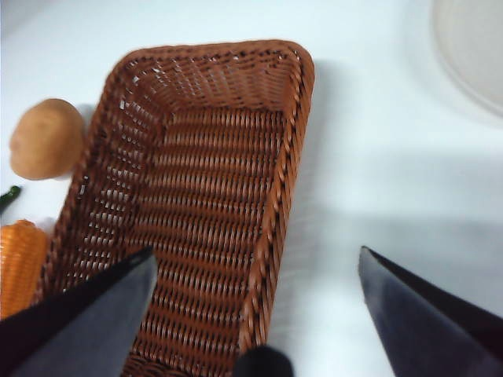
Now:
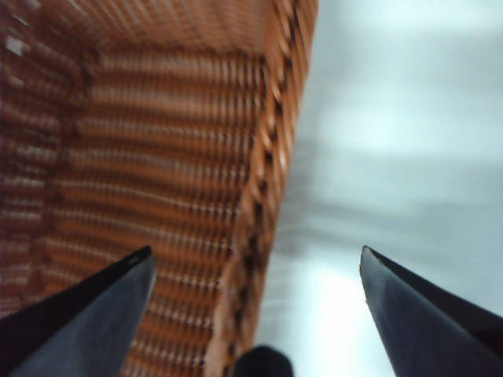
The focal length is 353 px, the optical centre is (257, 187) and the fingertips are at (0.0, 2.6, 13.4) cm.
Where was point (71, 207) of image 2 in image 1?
[144, 215]
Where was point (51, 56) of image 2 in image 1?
[141, 112]
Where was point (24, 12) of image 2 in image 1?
[129, 84]
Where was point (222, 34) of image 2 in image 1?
[256, 100]
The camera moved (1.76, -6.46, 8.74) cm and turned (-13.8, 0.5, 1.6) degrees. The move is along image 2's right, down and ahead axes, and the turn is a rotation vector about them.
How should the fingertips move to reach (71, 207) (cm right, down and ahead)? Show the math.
Same point in image 1: (144, 215)
Lens distortion: small
Without the rotation = (144, 215) rotated by (13.8, -0.5, -1.6) degrees = (139, 133)
Shift in y = 133 - 207 = -74 px
Pixels from centre = 133 - 187 = -54 px
Depth = (focal length · move down - pixels from centre · move ahead) / shift = (353 · (-6.46) - (-54) · 8.74) / (-74) = (-2280.38 - (-471.96)) / (-74) = -1808.42 / (-74) = 24.4 cm
Right of the camera = (x - centre x) · depth / focal length = (71 - 257) · 24.4 / 353 = -12.9 cm
Down from the camera = (y - centre y) · depth / focal length = (207 - 187) · 24.4 / 353 = 1.4 cm
Offset = (right, down, depth) - fingertips = (-12.9, 1.4, 24.4) - (0.0, 2.6, 13.4) = (-12.9, -1.2, 11.0) cm
Would closing now pinch that exact spot? no
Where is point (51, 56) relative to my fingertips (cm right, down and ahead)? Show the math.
Same point in image 1: (141, 112)
Lens distortion: small
Without the rotation = (141, 112) rotated by (13.8, -0.5, -1.6) degrees = (124, 20)
Shift in x = 124 - 51 = 73 px
Pixels from centre = 124 - 257 = -133 px
Depth = (focal length · move right - pixels from centre · move ahead) / shift = (353 · 1.76 - (-133) · 8.74) / 73 = (621.28 - (-1162.42)) / 73 = 1783.7 / 73 = 24.4 cm
Right of the camera = (x - centre x) · depth / focal length = (51 - 257) · 24.4 / 353 = -14.2 cm
Down from the camera = (y - centre y) · depth / focal length = (56 - 187) · 24.4 / 353 = -9.1 cm
Offset = (right, down, depth) - fingertips = (-14.2, -9.1, 24.4) - (0.0, 2.6, 13.4) = (-14.2, -11.7, 11.0) cm
Would closing now pinch that exact spot? no
